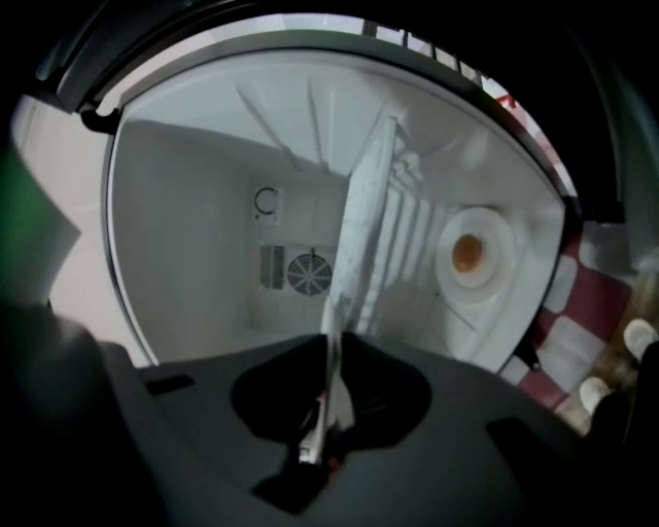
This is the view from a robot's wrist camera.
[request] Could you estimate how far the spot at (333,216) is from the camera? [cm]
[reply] Maybe 25.8 cm.
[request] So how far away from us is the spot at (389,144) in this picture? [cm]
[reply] 8.7 cm from the camera.
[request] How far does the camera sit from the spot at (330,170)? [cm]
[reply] That's 19.3 cm.
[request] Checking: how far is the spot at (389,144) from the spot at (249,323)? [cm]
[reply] It's about 39.7 cm.
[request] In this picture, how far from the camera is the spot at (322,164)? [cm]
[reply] I'd estimate 17.3 cm.
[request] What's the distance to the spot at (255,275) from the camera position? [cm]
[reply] 28.4 cm or so.
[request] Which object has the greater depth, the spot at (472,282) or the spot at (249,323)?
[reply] I'd go with the spot at (249,323).
